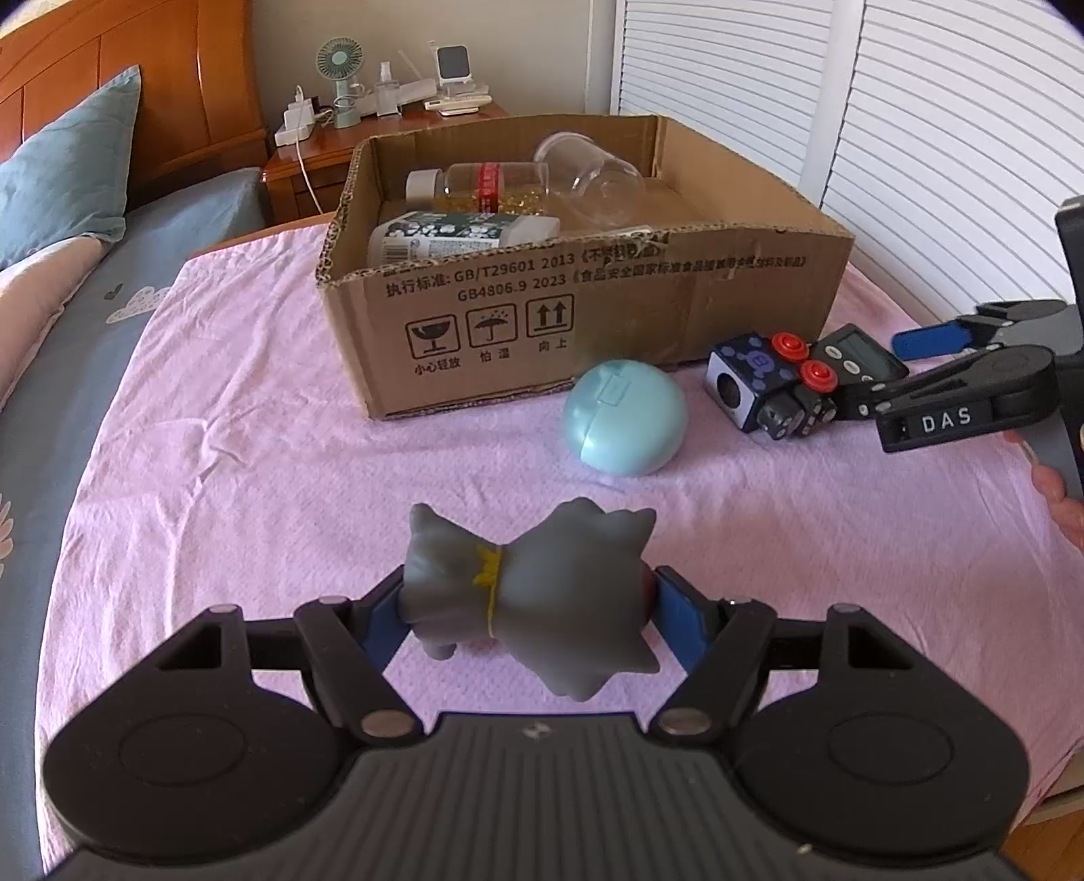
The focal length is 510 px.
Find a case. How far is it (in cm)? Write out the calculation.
Pixel: (624, 417)
Edge pixels: (563, 418), (688, 418)
Size in the image = 688 − 563 = 125 px
Real size ≈ 5.1 cm
Depth = focal length × real size ÷ size in the image = 510 × 5.1 ÷ 125 = 20.8 cm
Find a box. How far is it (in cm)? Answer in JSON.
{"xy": [542, 305], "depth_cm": 19.7}
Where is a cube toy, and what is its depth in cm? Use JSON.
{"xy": [765, 386], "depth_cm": 20.3}
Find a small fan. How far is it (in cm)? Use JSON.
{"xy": [339, 82], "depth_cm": 76.7}
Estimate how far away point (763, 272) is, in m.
0.208
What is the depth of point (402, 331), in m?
0.189
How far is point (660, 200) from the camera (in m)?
0.356
